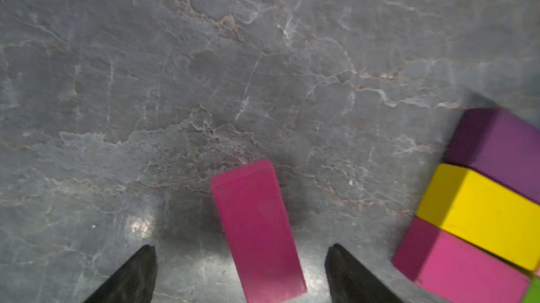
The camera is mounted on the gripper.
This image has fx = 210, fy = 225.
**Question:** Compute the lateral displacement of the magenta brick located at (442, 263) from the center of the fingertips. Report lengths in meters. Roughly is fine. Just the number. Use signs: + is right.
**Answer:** 0.10

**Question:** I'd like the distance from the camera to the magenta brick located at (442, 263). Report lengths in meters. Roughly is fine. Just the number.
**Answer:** 0.10

